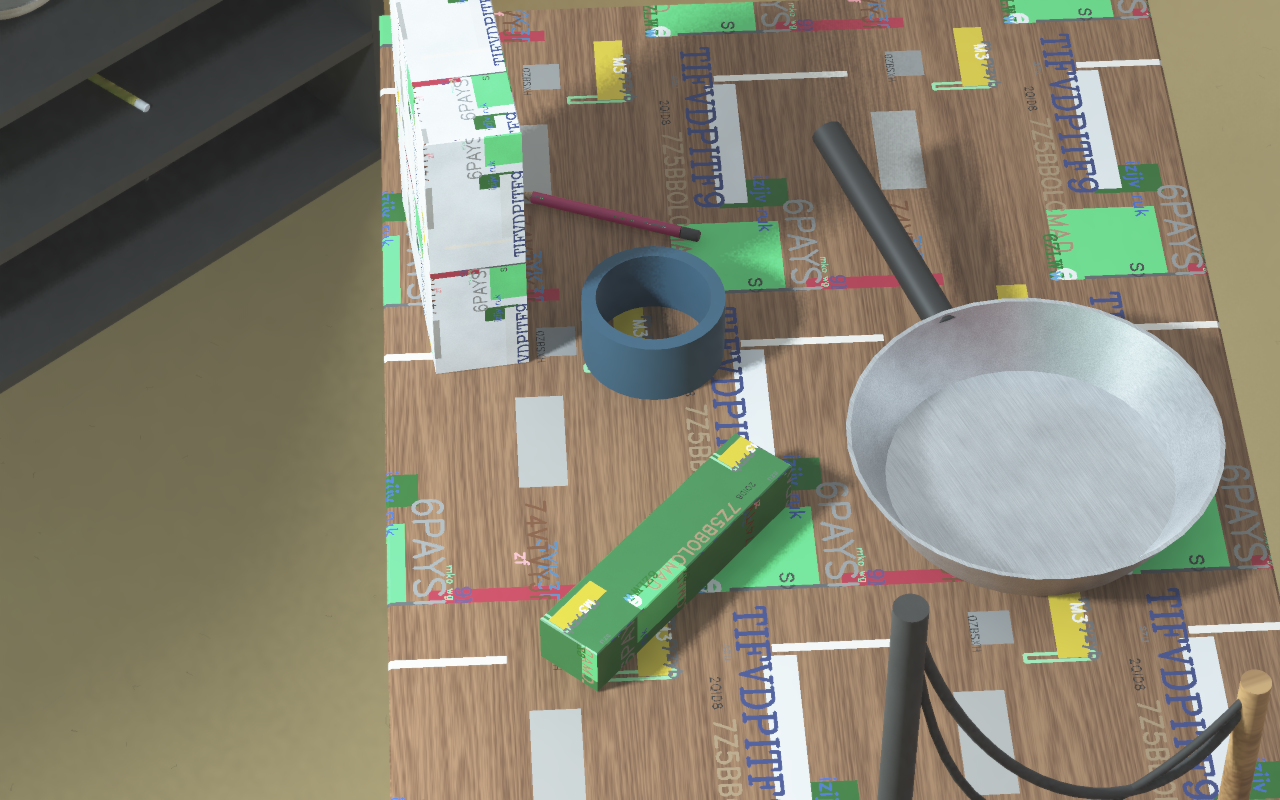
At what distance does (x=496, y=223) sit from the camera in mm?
2381

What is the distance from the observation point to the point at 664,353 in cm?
242.6

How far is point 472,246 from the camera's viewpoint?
239.2cm

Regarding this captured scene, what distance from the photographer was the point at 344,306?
12.432 feet

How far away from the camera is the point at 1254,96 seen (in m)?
3.999

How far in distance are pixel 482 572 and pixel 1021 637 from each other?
13.36 inches

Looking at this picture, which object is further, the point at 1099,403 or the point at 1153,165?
the point at 1153,165

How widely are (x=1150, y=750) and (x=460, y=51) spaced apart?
614 mm

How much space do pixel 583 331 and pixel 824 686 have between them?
314 millimetres

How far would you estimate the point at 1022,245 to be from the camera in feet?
8.381

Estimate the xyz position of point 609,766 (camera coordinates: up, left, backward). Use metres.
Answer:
(-0.220, 0.018, -2.256)

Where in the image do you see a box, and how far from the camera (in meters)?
(461, 180), 2.347 meters

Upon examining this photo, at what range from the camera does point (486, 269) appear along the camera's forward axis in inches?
94.85

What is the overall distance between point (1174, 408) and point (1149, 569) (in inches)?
4.77

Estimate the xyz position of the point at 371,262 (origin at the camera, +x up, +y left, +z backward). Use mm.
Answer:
(140, 274, -3831)

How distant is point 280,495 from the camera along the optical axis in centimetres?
361.8

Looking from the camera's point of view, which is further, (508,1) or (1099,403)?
(508,1)

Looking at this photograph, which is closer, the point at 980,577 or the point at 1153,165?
the point at 980,577
